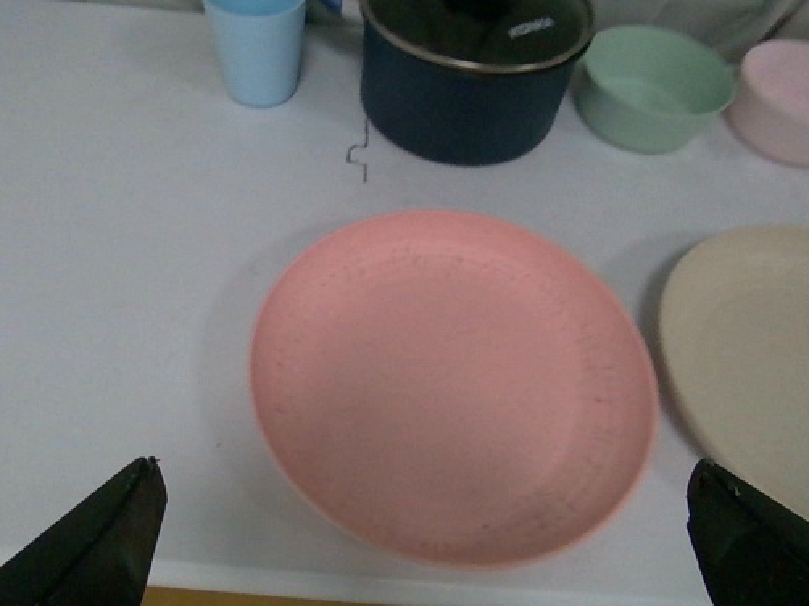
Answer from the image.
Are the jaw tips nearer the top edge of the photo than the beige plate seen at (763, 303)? No.
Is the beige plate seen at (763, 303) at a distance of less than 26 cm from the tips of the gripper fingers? No.
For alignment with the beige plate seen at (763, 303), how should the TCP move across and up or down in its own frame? Move the gripper 10.3 in to the right and 5.0 in down.
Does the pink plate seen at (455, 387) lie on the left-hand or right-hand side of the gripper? Going by the photo, right.
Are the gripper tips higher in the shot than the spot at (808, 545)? Yes.
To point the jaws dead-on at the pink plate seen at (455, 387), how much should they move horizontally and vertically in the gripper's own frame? The alignment correction needed for the pink plate seen at (455, 387) in the gripper frame is 2.1 in to the right and 6.0 in down.
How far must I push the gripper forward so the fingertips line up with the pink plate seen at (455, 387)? 9.3 in along the approach axis.
